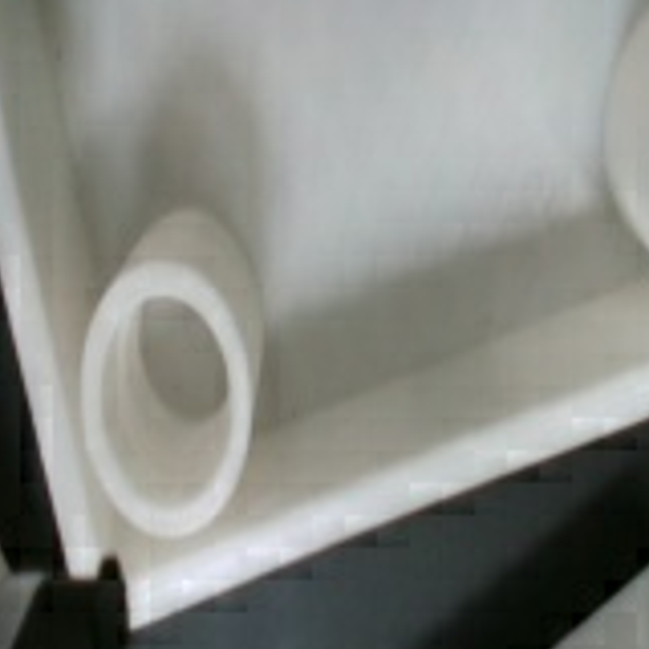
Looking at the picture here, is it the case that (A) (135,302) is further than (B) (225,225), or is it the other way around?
(B) (225,225)

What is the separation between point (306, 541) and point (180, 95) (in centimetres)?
6.1

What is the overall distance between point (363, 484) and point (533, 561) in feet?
0.20

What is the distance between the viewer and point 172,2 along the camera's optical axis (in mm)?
138

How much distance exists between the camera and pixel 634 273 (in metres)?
0.15

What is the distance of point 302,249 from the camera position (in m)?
0.15

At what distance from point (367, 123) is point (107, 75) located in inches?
2.24

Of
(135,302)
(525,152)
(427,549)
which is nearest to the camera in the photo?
(135,302)

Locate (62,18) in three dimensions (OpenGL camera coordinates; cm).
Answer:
(-5.6, 3.7, -13.8)

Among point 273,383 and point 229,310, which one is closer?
point 229,310

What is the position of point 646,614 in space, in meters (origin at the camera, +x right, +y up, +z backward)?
(0.082, -0.041, -0.161)

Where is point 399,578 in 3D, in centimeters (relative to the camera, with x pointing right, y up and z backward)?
(2.0, -3.7, -16.7)

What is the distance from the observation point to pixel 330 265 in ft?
0.49

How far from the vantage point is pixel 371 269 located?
149mm

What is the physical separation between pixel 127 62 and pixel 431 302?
0.07 meters

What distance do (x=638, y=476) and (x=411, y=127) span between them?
0.260 ft

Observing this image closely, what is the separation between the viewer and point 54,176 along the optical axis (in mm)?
134

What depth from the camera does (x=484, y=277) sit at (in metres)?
0.15

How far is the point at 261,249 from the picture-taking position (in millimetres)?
148

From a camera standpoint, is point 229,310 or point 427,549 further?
point 427,549

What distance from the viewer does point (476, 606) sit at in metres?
0.17

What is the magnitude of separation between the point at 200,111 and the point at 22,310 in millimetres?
43

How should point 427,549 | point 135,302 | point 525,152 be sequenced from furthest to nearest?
1. point 427,549
2. point 525,152
3. point 135,302
